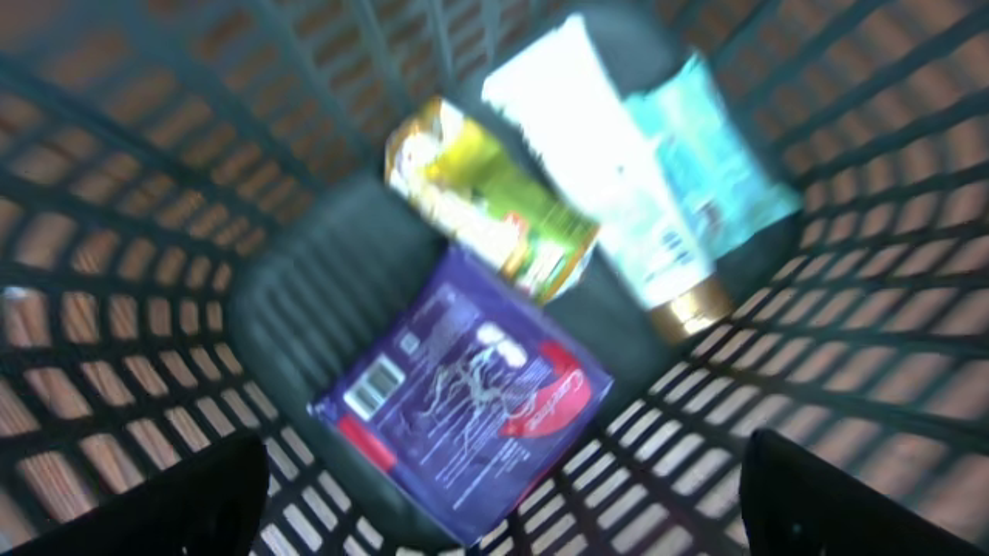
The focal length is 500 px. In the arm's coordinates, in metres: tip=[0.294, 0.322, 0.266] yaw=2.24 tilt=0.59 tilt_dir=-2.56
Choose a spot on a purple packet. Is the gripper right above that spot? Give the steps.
Purple packet: at (465, 402)
Spot straight below the gripper: (476, 385)
Gap right in the image: about -0.005 m
Gap up in the image: about -0.008 m
Image right, in the arm's axes = (cos(yaw), sin(yaw)) = (cos(2.24), sin(2.24)) = (-0.620, 0.784)
Image up, in the arm's axes = (-sin(yaw), cos(yaw)) = (-0.784, -0.620)
Move = gap right * image right + gap up * image up = -0.005 * (-0.620, 0.784) + (-0.008) * (-0.784, -0.620) = (0.009, 0.001) m
Target = tip + move = (0.294, 0.322) + (0.009, 0.001) = (0.303, 0.323) m
Distance to move = sqrt(0.009^2 + 0.001^2) = 0.009 m
Lined up (within 0.02 m)? 0.009 < 0.02, so yes
